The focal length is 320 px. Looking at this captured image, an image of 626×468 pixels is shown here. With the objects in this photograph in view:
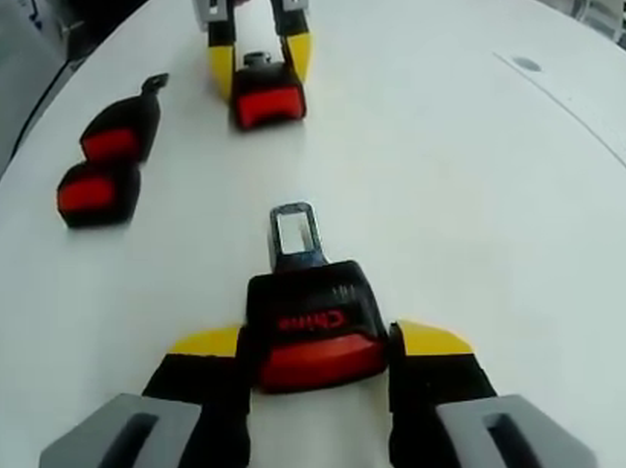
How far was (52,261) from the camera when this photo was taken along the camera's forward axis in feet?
0.51

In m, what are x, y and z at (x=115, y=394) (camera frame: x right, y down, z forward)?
(-0.087, 0.076, 0.113)

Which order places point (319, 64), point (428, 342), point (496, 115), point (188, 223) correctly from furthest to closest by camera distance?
1. point (319, 64)
2. point (496, 115)
3. point (188, 223)
4. point (428, 342)

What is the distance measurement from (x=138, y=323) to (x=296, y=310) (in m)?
0.08

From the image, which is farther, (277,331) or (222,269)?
(222,269)

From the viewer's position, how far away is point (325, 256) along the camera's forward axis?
15.7 centimetres

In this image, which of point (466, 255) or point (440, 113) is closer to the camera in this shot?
point (466, 255)

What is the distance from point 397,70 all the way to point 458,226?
19.6cm

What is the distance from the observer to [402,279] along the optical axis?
14.7 cm

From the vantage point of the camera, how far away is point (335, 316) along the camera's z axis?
0.11m

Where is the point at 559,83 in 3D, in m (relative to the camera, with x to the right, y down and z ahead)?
(0.310, -0.173, 0.280)

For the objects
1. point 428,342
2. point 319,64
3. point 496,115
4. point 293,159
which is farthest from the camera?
point 319,64

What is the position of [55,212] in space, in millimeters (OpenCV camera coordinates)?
(-188, -8, 181)

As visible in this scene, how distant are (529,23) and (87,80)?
2.684 feet

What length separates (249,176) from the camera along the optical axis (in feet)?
0.64

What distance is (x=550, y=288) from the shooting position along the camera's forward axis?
135mm

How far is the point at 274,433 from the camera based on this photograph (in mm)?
107

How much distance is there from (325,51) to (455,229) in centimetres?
26.0

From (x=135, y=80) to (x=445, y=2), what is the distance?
0.59 metres

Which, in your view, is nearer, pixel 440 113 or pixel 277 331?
pixel 277 331

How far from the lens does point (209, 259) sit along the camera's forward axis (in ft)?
0.52

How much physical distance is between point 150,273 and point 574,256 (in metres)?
0.24

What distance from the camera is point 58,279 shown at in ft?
0.48
